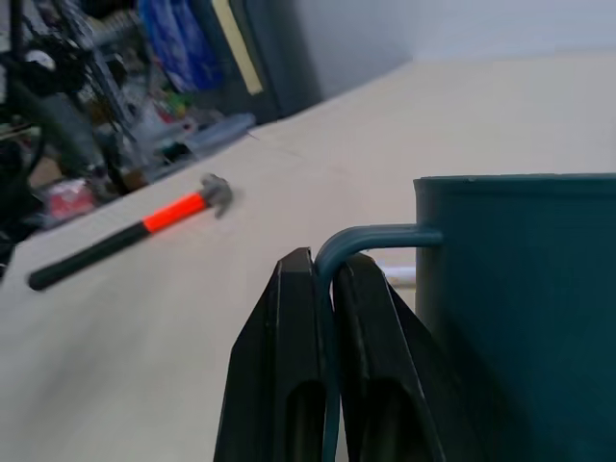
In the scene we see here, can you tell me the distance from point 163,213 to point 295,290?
1.289 feet

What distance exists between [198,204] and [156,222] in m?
0.05

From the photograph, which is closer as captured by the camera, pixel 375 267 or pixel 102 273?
pixel 375 267

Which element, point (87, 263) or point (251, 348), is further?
point (87, 263)

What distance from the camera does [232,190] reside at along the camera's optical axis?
49.0 cm

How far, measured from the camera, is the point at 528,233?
6.8 cm

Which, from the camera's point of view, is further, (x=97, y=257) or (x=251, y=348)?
(x=97, y=257)

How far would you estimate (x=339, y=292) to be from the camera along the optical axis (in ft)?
0.25

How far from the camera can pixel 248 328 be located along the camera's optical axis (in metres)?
0.07

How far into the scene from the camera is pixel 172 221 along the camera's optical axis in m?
0.43

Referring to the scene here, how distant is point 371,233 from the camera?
0.08m

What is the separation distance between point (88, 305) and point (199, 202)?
157mm

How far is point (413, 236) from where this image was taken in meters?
0.08

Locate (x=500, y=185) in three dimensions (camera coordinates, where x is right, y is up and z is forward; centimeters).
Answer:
(3.7, 0.8, 7.0)

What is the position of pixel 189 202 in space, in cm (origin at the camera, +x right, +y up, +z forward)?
(-12.9, 3.2, 43.7)

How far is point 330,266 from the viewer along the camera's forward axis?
0.262 feet

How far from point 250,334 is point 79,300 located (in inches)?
14.71

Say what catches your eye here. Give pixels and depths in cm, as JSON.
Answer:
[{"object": "red-and-black hammer", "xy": [125, 241], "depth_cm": 42.0}]
